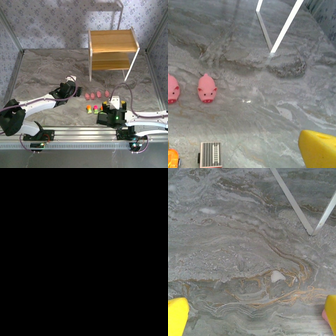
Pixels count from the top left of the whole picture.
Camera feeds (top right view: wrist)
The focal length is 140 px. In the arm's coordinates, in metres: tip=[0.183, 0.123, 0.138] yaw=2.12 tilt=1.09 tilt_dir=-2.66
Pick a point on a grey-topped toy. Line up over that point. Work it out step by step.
Grey-topped toy: pixel (211, 160)
Where the gripper would land: (223, 159)
Gap right in the picture ≈ -0.014 m
Gap up in the picture ≈ -0.001 m
Picture right, in the arm's axes = (cos(yaw), sin(yaw)) = (cos(2.12), sin(2.12)) = (-0.522, 0.853)
Picture up, in the arm's axes = (-sin(yaw), cos(yaw)) = (-0.853, -0.522)
Move = gap right · picture right + gap up · picture up = -0.014 · (-0.522, 0.853) + (-0.001) · (-0.853, -0.522) = (0.008, -0.011) m
Target = tip + move = (0.183, 0.123) + (0.008, -0.011) = (0.191, 0.112) m
Distance to move = √(0.008² + (-0.011)²) = 0.014 m
Lined up before the move (within 0.02 m)? 0.014 < 0.02, so yes
